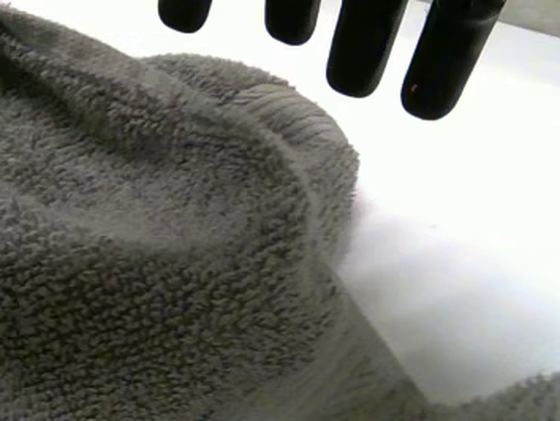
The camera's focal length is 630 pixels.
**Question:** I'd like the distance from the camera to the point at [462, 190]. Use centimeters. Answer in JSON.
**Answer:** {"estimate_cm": 31.9}

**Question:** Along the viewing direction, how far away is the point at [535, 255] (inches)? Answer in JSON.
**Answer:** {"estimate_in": 10.8}

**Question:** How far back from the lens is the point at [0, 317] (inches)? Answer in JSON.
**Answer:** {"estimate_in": 5.6}

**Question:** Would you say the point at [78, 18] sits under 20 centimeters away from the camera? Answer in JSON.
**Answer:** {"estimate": false}

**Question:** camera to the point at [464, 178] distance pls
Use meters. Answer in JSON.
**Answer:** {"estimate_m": 0.331}

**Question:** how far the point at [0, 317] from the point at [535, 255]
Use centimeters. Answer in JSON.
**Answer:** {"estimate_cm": 21.7}

